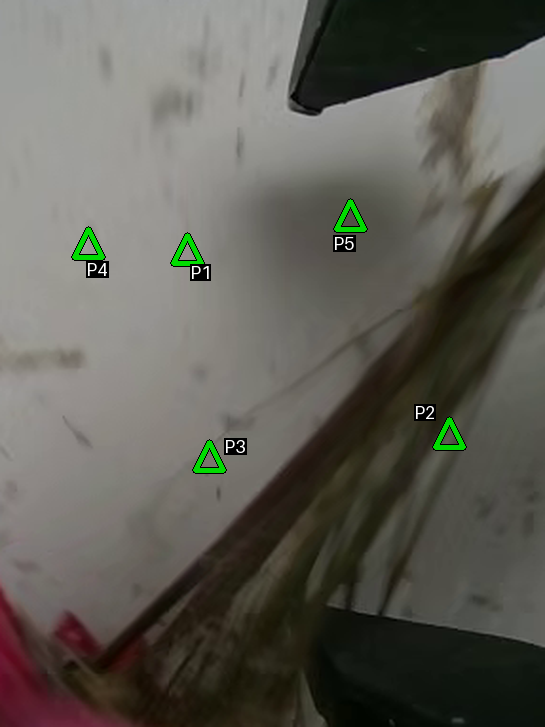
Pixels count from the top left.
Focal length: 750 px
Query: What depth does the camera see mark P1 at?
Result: around 5.0 inches
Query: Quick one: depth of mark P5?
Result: around 4.8 inches
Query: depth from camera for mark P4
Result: around 5.2 inches
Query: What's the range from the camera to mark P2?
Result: around 4.5 inches
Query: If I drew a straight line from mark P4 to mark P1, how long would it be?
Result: around 0.7 inches
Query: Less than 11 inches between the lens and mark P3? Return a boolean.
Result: true
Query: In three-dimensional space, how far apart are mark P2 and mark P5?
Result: around 1.5 inches
